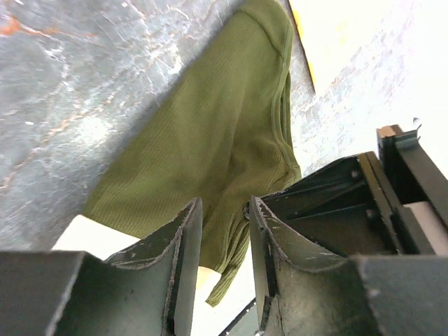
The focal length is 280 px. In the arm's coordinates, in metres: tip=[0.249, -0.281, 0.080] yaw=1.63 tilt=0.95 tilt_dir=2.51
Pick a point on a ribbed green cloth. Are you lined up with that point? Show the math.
Ribbed green cloth: at (210, 126)
Spot straight below the gripper: (168, 182)
Gap right in the picture ~ 0.038 m
Gap up in the picture ~ 0.039 m
Picture right, in the arm's axes = (cos(yaw), sin(yaw)) = (cos(1.63), sin(1.63)) = (-0.059, 0.998)
Picture up, in the arm's axes = (-sin(yaw), cos(yaw)) = (-0.998, -0.059)
Move = gap right * picture right + gap up * picture up = 0.038 * (-0.059, 0.998) + 0.039 * (-0.998, -0.059) = (-0.041, 0.036) m
Goal = tip + move = (0.249, -0.281) + (-0.041, 0.036) = (0.208, -0.245) m
Length of the move = sqrt((-0.041)**2 + 0.036**2) = 0.055 m
Lined up (within 0.02 m)? 0.055 >= 0.02, so no
